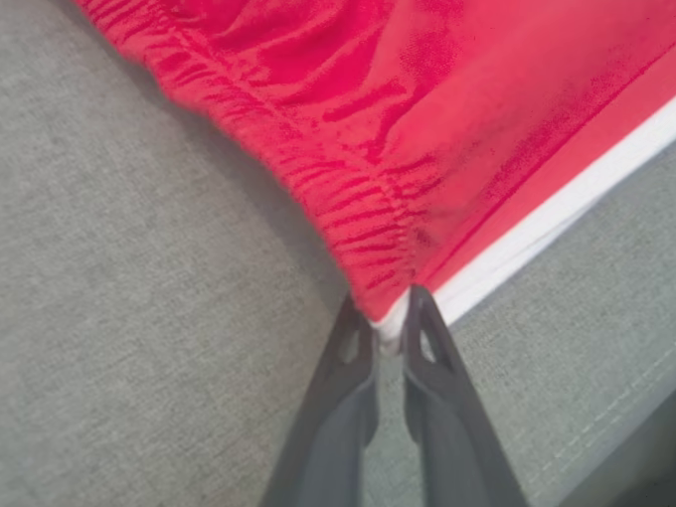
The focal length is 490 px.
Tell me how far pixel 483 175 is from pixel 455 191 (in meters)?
0.013

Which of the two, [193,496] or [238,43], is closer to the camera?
[193,496]

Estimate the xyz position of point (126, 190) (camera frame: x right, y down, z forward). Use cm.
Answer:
(-5.8, -1.7, 14.2)

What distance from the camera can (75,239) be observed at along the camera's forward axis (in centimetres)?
13.6

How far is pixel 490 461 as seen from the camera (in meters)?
0.063

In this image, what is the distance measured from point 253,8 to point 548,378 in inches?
5.57

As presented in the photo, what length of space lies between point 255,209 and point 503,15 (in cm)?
10.4

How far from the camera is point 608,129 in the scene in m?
0.143

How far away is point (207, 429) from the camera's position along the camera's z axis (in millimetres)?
131

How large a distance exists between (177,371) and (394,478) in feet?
0.208

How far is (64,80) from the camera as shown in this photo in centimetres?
14.9

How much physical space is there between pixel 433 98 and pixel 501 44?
0.114ft

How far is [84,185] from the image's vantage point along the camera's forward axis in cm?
14.1

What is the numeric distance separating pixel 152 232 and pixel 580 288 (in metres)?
0.129

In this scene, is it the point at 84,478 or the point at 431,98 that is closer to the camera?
the point at 84,478

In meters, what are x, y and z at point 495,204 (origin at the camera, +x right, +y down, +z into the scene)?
(0.045, -0.014, 0.137)

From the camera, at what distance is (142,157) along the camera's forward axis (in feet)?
0.477

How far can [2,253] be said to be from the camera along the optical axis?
0.435 ft

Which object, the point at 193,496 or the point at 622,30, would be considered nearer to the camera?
the point at 193,496

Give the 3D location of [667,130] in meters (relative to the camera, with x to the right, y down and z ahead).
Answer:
(0.101, -0.038, 0.140)

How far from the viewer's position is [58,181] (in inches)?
5.50
